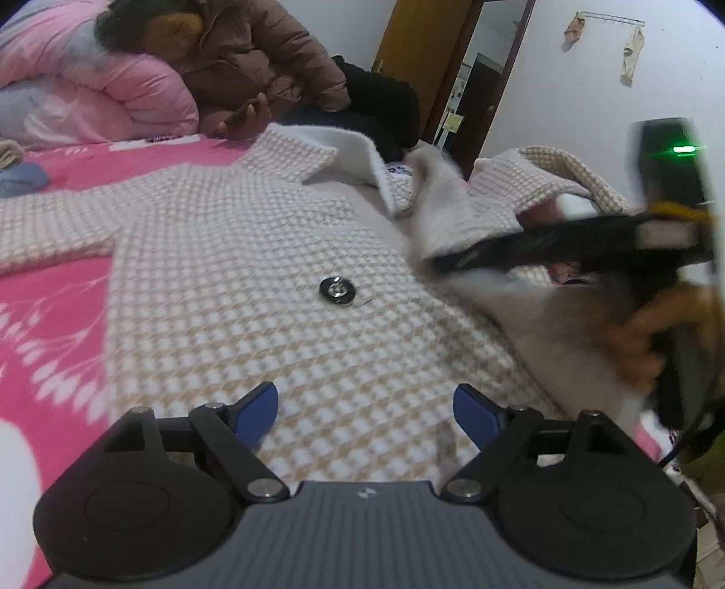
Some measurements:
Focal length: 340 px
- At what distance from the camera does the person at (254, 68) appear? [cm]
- 61.5 centimeters
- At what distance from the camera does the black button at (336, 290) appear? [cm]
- 25.1 centimeters
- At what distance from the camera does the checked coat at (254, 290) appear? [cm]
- 22.4 centimeters
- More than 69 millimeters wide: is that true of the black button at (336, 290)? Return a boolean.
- False
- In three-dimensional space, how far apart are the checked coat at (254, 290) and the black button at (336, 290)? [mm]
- 62 millimeters
